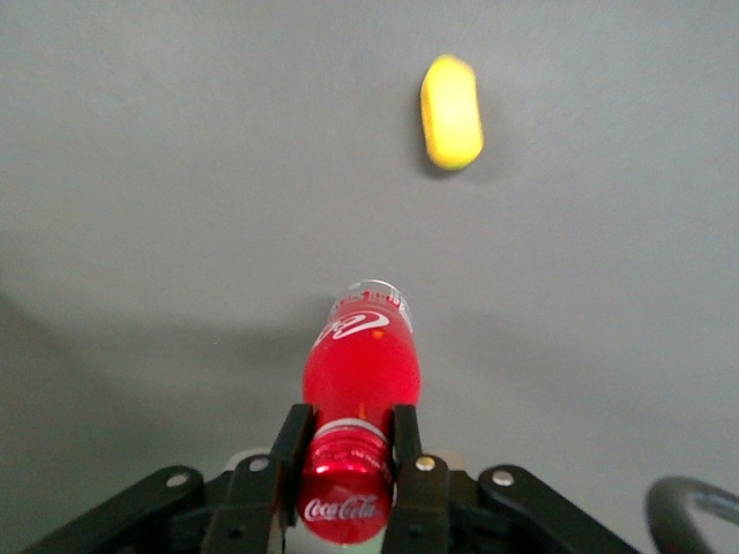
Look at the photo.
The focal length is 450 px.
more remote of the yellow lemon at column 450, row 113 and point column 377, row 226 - Point column 377, row 226
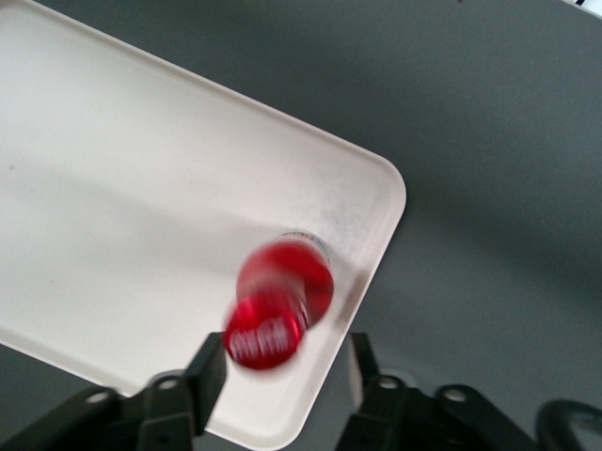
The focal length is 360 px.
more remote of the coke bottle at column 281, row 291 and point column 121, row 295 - Point column 121, row 295
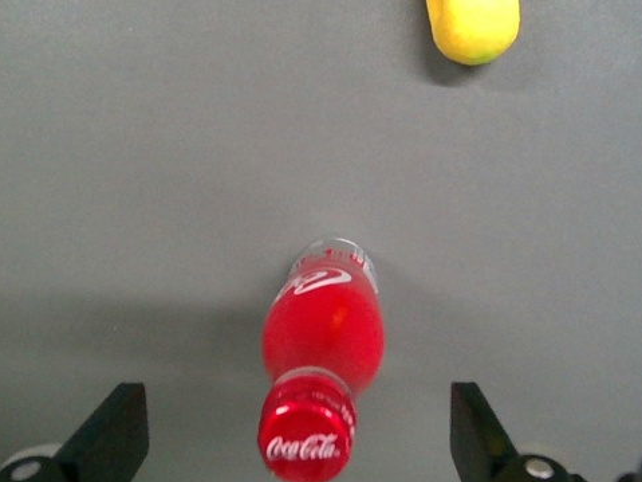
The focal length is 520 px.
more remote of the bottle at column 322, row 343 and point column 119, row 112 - Point column 119, row 112
